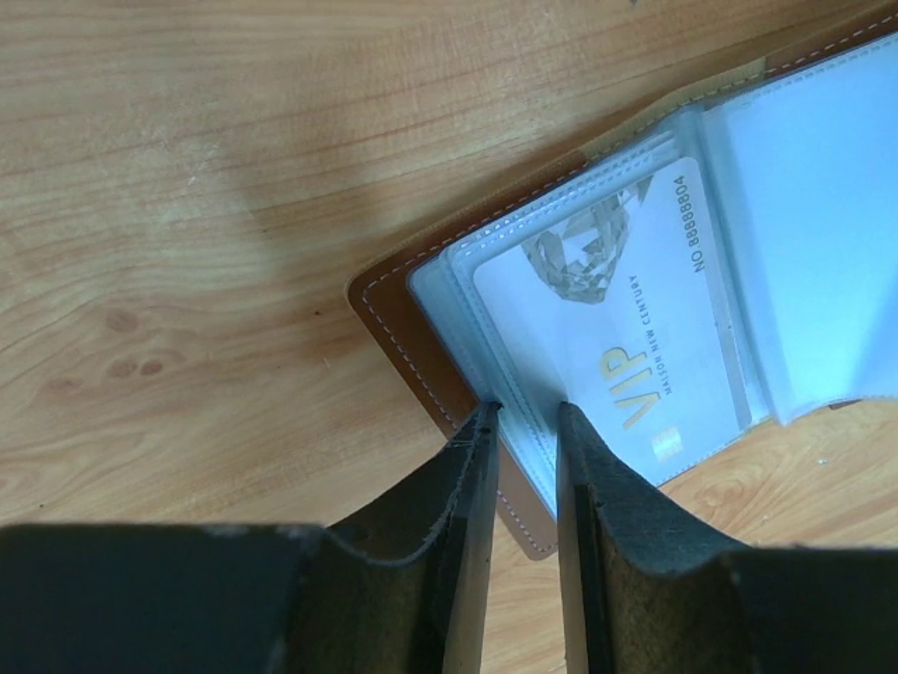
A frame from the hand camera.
### Is the gripper's aim off the thin credit card by no more than 0.63 inches? Yes or no?
No

### In gripper-forward terms, how far away is the thin credit card from the tips? Answer in a sentence.
The forward offset of the thin credit card from the gripper's fingertips along the tool axis is 0.6 inches.

### Do you know how far the fingertips are from the card holder at x=409, y=291? Reply in plain English.
Distance from the fingertips to the card holder at x=409, y=291: 1.7 inches.

